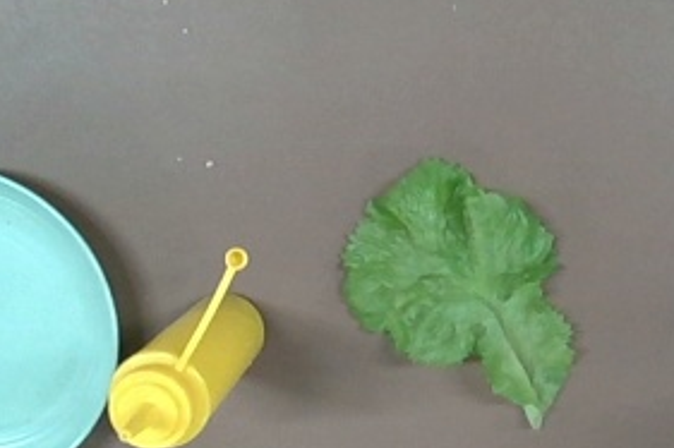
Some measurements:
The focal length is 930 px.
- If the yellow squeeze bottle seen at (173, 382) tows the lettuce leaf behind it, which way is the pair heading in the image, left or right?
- left
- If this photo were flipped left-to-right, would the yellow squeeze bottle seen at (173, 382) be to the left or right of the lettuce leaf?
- right
